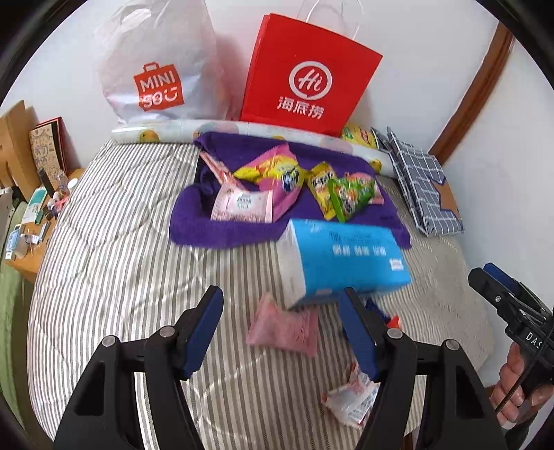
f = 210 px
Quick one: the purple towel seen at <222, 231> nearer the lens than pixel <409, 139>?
Yep
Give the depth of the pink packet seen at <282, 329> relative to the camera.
The pink packet seen at <282, 329> sits about 19.2 cm away.
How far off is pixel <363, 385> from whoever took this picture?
That's 16.8 cm.
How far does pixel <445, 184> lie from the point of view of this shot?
About 51.0 cm.
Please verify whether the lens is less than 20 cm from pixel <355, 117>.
Nope
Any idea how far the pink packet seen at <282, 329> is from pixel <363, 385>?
I'd say 10.8 cm.
